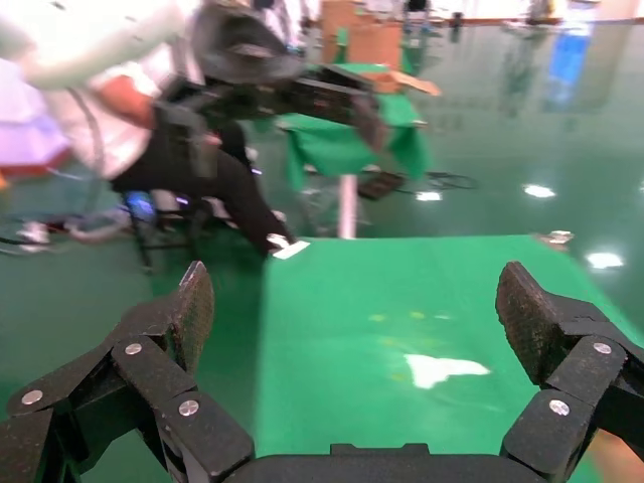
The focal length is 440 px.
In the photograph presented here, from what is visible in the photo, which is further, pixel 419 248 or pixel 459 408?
pixel 419 248

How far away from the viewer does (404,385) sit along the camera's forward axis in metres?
0.585

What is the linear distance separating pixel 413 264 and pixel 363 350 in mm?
226

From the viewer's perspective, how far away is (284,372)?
0.610 meters

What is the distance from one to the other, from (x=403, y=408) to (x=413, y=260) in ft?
1.035

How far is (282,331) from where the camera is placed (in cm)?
67.1

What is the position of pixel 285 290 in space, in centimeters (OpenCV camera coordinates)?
(-6.3, 8.3, 74.7)

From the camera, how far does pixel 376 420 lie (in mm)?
545

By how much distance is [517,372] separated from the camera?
1.956ft

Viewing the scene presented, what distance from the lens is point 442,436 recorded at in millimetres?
524

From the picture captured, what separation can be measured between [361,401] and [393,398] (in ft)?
0.139

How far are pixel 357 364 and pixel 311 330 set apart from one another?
0.309 feet

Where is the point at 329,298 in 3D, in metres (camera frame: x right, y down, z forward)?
(0.012, 0.095, 0.730)

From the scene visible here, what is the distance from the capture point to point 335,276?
775 millimetres

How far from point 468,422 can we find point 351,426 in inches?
5.72

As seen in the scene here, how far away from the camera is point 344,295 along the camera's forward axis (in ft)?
2.413

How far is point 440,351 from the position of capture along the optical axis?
631 millimetres

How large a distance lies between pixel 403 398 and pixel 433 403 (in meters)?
0.039

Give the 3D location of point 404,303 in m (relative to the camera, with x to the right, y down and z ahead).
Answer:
(0.134, 0.101, 0.717)

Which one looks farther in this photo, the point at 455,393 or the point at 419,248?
the point at 419,248

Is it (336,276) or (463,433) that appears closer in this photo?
(463,433)
